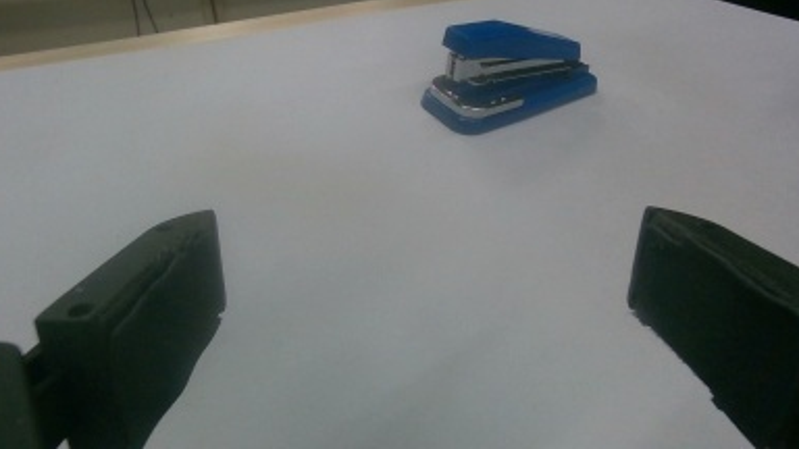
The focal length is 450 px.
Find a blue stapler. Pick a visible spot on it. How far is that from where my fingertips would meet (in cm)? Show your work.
Where the fingertips would meet: pixel (419, 229), depth ≈ 11.4 cm
Blue stapler: pixel (517, 73), depth ≈ 30.6 cm
Forward = object depth - fingertip depth = 30.6 - 11.4 = 19.2 cm
Right of the fingertips ≈ 8.3 cm
Down from the fingertips ≈ -9.3 cm
Distance = √(forward² + right² + down²) = √(19.2² + 8.3² + (-9.3)²) = 22.9 cm
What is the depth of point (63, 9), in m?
1.179
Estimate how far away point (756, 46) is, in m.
0.422
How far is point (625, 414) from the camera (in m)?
0.158
